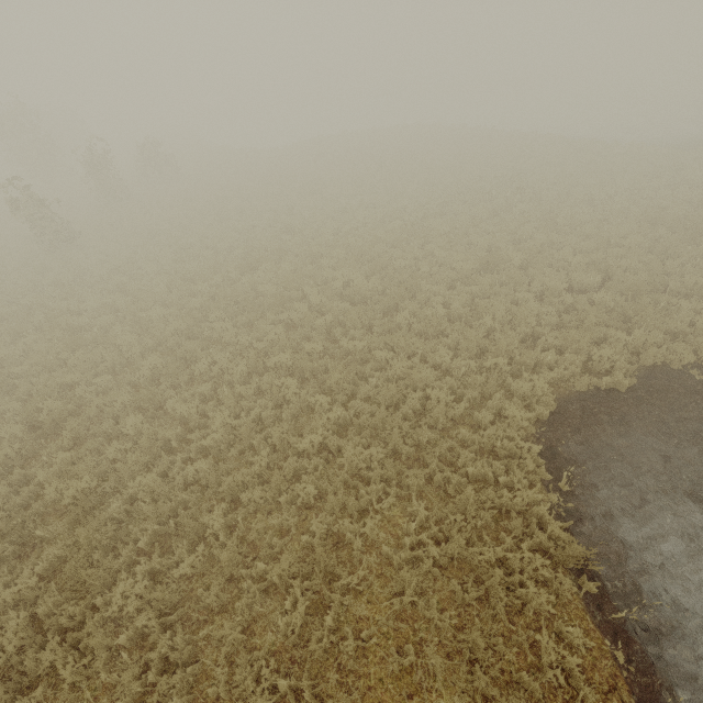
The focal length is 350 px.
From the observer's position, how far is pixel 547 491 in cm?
646

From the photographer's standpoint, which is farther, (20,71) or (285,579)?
(20,71)

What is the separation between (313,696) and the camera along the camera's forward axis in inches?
183

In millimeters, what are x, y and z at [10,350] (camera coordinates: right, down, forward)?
(-10628, -17, 10953)

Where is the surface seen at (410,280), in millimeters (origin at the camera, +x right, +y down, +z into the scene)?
(1929, -2326, 11539)

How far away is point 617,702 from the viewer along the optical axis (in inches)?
172

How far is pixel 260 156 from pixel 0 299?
23.8 meters

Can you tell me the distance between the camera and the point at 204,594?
17.9 feet

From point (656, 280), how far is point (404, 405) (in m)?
9.15

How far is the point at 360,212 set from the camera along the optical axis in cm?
1741

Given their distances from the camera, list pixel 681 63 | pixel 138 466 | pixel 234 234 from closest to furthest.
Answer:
pixel 138 466, pixel 234 234, pixel 681 63

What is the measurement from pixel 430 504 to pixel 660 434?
505 centimetres

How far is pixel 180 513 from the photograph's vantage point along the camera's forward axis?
6.66 metres

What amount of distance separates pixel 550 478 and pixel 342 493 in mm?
3917

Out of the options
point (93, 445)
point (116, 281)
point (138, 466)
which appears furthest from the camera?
point (116, 281)

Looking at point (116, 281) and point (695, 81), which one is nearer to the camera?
point (116, 281)

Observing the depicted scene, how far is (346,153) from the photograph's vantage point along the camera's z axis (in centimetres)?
2902

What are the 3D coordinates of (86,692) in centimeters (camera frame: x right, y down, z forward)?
(-355, 456, 470)

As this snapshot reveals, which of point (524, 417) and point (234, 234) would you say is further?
point (234, 234)

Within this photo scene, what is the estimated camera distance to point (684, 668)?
460 cm

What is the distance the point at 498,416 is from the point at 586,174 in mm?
17945
